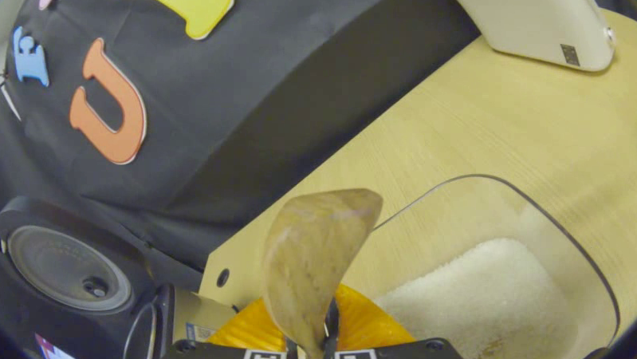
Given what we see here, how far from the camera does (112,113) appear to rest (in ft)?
1.46

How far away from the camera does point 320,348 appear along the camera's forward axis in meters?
0.08

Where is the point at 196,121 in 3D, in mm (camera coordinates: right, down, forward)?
(-238, -132, 467)

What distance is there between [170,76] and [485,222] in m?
0.55

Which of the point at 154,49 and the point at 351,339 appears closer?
the point at 351,339

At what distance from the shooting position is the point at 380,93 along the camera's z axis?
1.492 ft

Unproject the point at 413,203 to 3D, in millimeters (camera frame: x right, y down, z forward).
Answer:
(111, 30, 291)

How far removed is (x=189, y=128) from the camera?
476mm

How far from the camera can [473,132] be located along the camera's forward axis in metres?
0.29

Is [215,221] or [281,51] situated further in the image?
[215,221]

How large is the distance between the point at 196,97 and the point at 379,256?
43.1 cm

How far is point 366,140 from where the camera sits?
0.46 metres

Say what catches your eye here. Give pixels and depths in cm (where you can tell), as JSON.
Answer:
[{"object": "wooden spoon", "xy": [318, 257], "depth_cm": 8.1}, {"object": "white toaster", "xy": [533, 9]}]

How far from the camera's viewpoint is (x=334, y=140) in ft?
1.74

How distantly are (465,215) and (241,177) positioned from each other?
0.48m

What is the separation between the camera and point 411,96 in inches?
17.58

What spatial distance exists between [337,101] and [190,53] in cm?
28.8

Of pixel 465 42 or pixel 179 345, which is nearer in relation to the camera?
pixel 179 345
